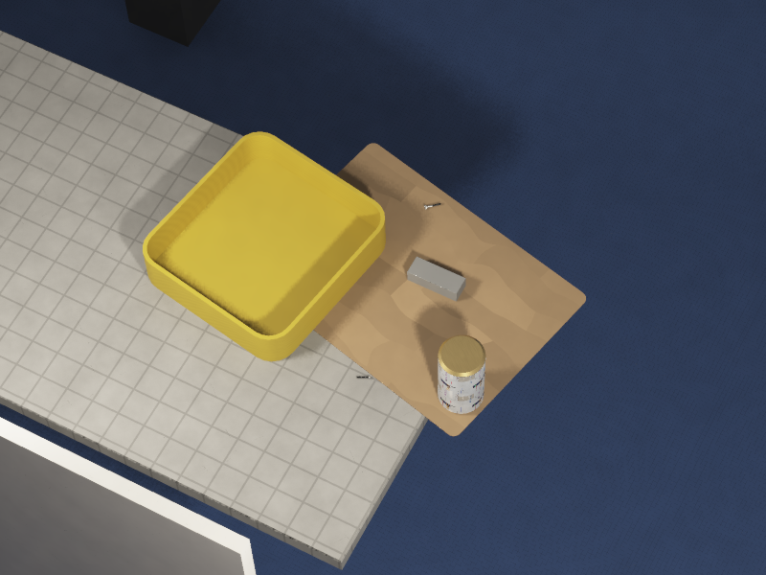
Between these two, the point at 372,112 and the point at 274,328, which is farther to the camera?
the point at 372,112

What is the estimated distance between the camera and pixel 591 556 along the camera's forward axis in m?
3.87

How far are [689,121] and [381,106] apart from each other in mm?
645

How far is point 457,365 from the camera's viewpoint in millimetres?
2876

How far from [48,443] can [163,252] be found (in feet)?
2.45

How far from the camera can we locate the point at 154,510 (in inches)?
93.07

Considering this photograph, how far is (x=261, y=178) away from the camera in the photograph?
3178mm

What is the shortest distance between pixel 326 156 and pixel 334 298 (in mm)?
1313

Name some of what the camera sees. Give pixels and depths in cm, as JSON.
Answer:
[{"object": "can", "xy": [461, 374], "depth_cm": 287.0}, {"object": "block", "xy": [436, 279], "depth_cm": 305.9}]

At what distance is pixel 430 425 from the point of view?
401.6cm

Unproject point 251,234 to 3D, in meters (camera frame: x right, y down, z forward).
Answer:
(-0.197, -0.080, 3.128)

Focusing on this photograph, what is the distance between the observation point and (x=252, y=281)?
10.129ft

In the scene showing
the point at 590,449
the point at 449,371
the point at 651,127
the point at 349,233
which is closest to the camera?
the point at 449,371

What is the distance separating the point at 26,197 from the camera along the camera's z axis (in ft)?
10.41

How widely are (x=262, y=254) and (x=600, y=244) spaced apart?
1263mm

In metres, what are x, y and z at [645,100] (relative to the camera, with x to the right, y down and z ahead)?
(0.552, -0.393, 4.387)

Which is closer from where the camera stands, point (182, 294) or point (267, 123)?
point (182, 294)

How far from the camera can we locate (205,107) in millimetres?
4399
